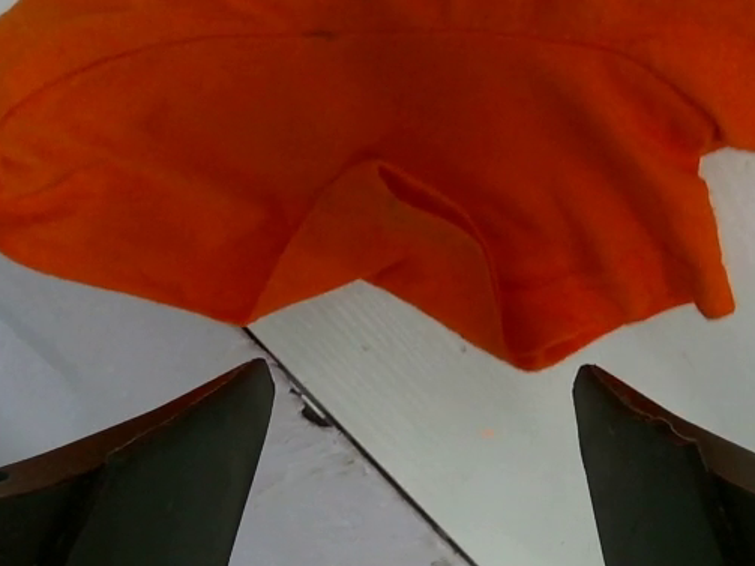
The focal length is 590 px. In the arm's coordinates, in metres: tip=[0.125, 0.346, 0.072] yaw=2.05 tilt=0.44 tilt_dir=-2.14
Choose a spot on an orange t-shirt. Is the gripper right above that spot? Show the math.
Orange t-shirt: pixel (224, 131)
Where the gripper would land: (452, 313)
Offset right in the picture ≈ -0.055 m
Offset up in the picture ≈ 0.055 m
Picture right, in the arm's axes = (cos(yaw), sin(yaw)) = (cos(2.05), sin(2.05)) = (-0.461, 0.887)
Picture up, in the arm's axes = (-sin(yaw), cos(yaw)) = (-0.887, -0.461)
Move = offset right × picture right + offset up × picture up = -0.055 × (-0.461, 0.887) + 0.055 × (-0.887, -0.461) = (-0.023, -0.074) m
New position = tip + move = (0.125, 0.346) + (-0.023, -0.074) = (0.102, 0.272) m
Length of the move = √((-0.023)² + (-0.074)²) = 0.077 m
Lined up (within 0.02 m)? 0.077 ≥ 0.02, so no
